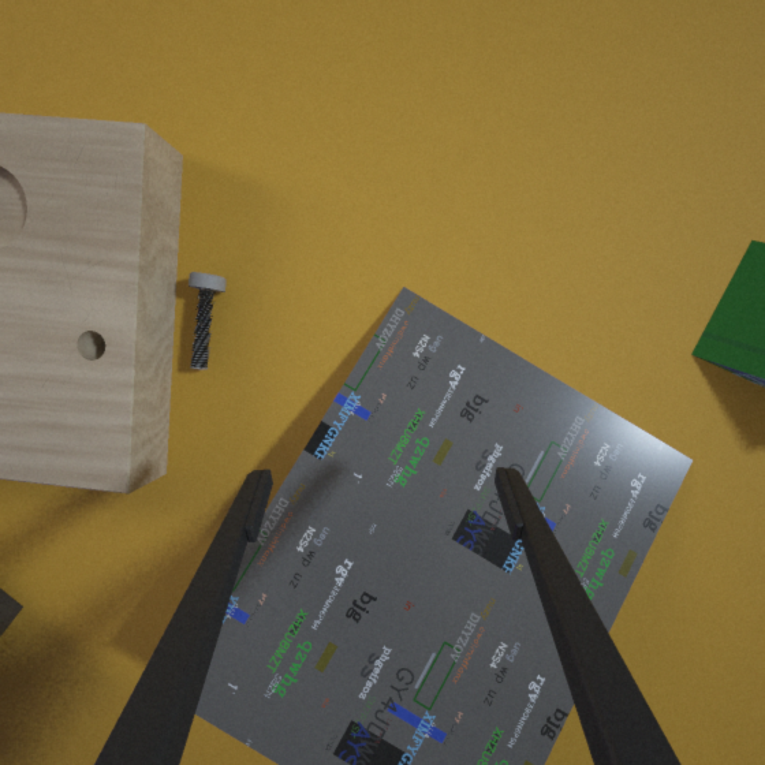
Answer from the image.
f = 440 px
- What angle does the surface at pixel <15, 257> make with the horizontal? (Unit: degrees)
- roughly 0 deg
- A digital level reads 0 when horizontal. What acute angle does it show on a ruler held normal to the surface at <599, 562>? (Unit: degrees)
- roughly 77 deg
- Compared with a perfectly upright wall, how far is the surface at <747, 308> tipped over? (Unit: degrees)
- roughly 60 deg
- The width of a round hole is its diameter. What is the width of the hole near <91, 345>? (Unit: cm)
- roughly 0.9 centimetres
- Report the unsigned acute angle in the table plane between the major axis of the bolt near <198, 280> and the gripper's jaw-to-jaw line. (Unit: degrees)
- roughly 82 deg
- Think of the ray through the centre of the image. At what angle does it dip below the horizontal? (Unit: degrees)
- roughly 84 deg
